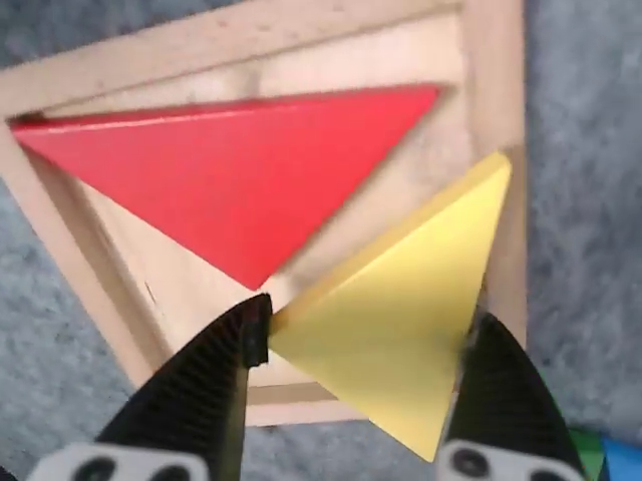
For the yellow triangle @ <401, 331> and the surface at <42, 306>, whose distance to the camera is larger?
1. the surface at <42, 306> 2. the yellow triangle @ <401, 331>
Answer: 1
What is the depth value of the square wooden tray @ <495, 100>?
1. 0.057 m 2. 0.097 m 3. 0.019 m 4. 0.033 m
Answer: 2
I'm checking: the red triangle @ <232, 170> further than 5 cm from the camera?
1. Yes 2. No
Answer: 1
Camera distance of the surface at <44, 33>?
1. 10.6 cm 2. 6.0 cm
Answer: 1
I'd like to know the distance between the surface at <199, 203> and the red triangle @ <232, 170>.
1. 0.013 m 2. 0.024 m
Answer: 1
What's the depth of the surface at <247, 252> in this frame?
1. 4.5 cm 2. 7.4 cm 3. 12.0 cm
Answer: 3
